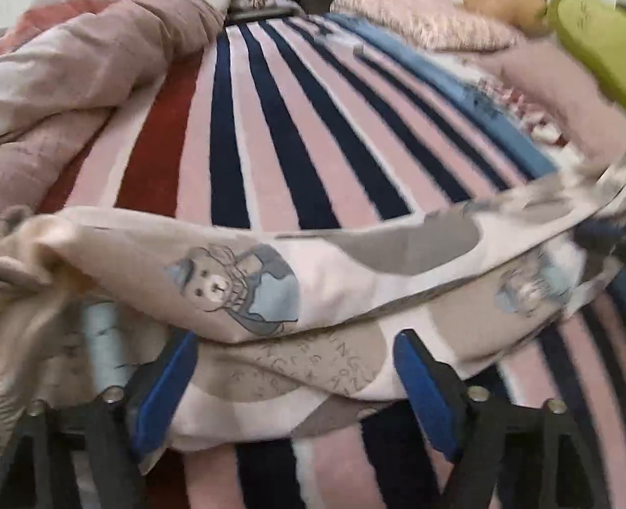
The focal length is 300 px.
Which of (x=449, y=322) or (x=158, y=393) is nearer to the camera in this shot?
(x=158, y=393)

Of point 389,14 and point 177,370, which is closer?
point 177,370

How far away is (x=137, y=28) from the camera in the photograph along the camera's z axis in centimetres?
31.9

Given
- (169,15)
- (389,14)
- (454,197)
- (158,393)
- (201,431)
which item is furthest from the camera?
(389,14)

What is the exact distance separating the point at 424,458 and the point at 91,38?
581 mm

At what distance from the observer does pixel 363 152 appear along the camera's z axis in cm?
30.0

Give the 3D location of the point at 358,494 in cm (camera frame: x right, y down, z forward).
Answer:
(2.6, 12.7, 12.2)

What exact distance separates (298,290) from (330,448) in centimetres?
8.9

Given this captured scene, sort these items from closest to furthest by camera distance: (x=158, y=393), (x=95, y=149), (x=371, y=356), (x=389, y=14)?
(x=158, y=393) → (x=371, y=356) → (x=95, y=149) → (x=389, y=14)

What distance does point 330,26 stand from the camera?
68.0 centimetres

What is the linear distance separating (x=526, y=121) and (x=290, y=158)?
1.281 feet

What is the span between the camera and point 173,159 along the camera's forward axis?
29.9cm

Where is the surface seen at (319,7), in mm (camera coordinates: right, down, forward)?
(62, -1367, 1260)

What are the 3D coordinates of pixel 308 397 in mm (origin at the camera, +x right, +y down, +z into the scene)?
(-1, 74, 144)

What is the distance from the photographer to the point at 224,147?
31.0 centimetres

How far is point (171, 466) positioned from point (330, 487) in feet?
0.291

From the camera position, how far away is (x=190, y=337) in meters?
0.103

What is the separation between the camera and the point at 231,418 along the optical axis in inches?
5.05

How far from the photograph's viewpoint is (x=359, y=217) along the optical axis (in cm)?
24.3

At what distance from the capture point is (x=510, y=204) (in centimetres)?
23.9

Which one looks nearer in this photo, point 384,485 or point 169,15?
point 384,485

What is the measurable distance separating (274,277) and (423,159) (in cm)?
22.7

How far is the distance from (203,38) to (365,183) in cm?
59.6
